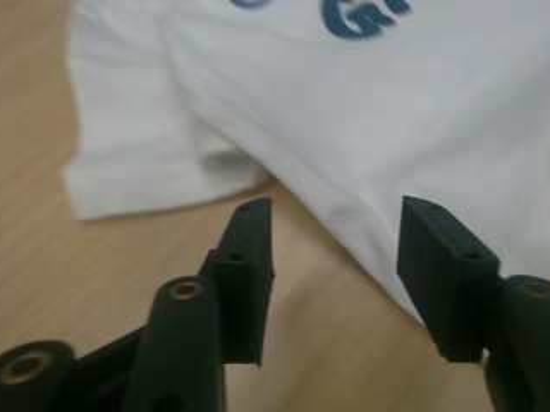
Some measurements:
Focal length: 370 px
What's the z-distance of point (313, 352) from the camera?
About 13.3 cm.
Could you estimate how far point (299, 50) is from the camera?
About 18.7 cm.
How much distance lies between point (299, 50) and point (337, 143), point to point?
About 5.8 cm.
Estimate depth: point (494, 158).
About 15.6 cm.
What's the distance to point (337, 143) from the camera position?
About 16.5 cm.
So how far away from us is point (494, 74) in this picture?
About 17.1 cm.
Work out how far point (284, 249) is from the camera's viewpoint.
About 15.0 cm.
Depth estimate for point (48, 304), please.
About 14.9 cm.
